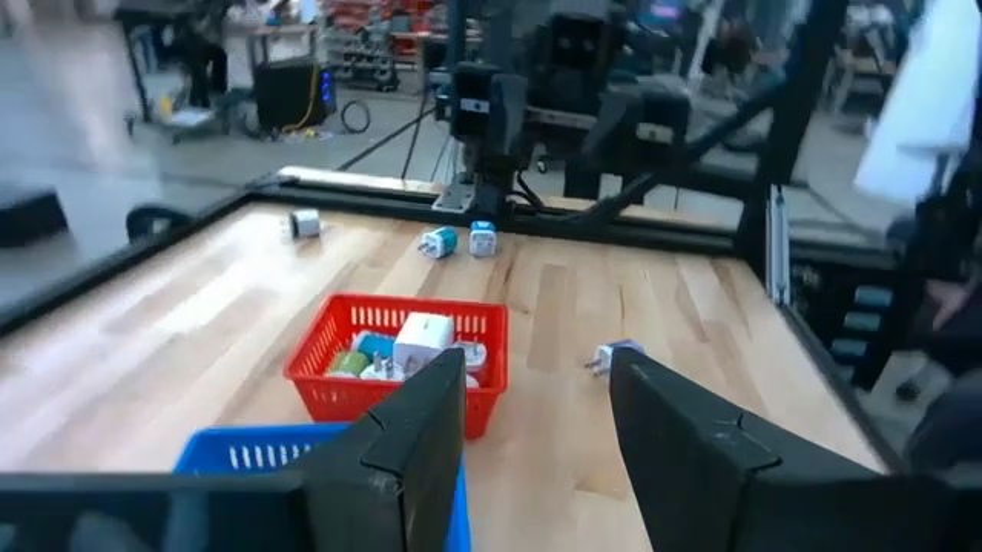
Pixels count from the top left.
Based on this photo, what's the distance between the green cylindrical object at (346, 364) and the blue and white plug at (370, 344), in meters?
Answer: 0.030 m
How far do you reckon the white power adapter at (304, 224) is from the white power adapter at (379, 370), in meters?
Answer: 0.349 m
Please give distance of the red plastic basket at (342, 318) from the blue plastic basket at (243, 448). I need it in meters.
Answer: 0.163 m
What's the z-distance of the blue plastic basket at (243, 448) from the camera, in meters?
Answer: 0.287 m
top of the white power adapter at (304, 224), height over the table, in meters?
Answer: 0.026 m
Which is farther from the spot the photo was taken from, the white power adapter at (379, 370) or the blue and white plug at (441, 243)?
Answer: The blue and white plug
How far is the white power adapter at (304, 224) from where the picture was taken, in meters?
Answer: 0.649 m
